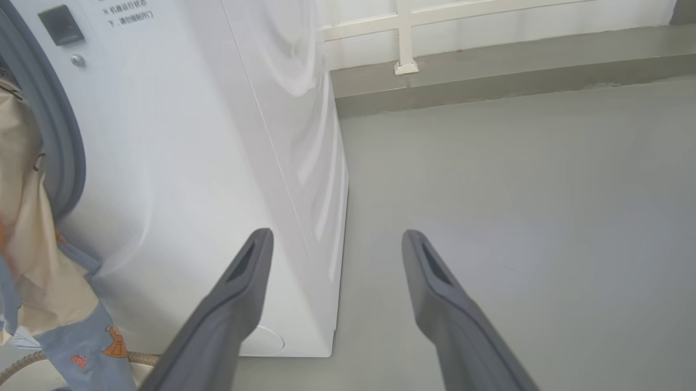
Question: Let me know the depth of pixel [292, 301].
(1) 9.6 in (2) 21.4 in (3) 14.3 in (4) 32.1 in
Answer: 3

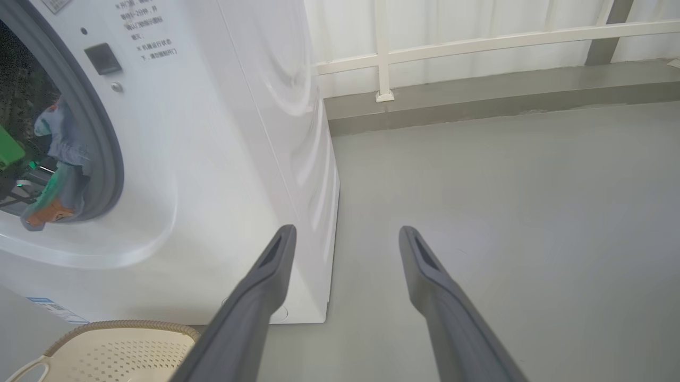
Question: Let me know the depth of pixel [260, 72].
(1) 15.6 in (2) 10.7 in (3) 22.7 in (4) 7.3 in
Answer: 2

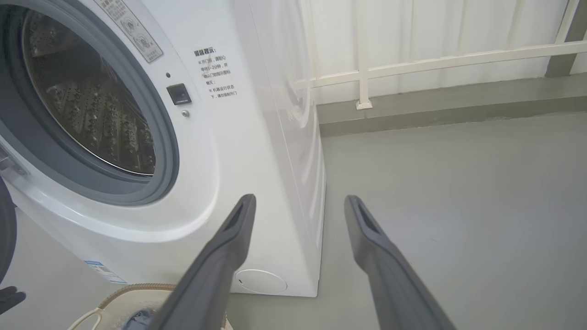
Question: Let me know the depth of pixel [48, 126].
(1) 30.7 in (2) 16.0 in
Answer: 2

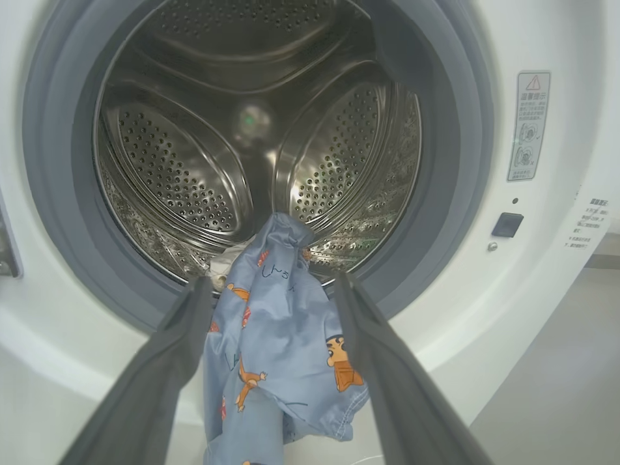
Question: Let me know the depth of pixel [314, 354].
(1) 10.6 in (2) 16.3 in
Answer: 1

